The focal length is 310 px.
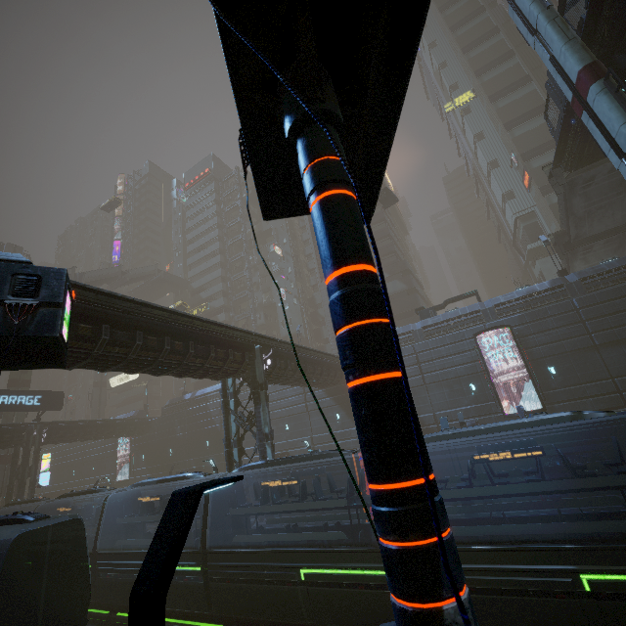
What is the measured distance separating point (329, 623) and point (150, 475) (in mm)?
39116

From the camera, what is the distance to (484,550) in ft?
28.7

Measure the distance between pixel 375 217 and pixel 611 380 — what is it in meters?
36.2

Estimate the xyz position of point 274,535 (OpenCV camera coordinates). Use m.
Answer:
(-1.51, 8.69, 12.22)

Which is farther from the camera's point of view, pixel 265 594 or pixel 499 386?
pixel 499 386

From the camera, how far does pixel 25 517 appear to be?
10688mm

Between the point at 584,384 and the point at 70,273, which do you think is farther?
the point at 70,273

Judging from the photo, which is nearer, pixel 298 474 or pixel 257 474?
pixel 298 474

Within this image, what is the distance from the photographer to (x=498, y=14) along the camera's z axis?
53.4 metres

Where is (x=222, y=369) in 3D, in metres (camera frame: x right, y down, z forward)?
(-5.05, 3.14, 17.47)

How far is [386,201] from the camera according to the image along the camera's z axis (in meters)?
40.3

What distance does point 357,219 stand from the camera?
1598 mm

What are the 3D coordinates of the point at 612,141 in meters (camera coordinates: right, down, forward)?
(13.28, -7.61, 13.87)

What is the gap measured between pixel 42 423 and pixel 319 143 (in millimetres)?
44366

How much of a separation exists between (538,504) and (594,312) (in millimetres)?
18709

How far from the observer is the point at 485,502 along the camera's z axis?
19156mm

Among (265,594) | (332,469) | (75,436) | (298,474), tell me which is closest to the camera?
(265,594)

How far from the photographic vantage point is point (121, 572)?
15.5 metres

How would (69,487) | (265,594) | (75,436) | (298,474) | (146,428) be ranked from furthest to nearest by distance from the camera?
(69,487), (146,428), (75,436), (298,474), (265,594)

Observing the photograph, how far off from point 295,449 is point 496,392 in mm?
19145

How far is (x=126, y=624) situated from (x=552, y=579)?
19.2 m

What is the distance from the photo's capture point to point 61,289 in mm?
5258

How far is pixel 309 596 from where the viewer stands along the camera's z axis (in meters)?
10.9
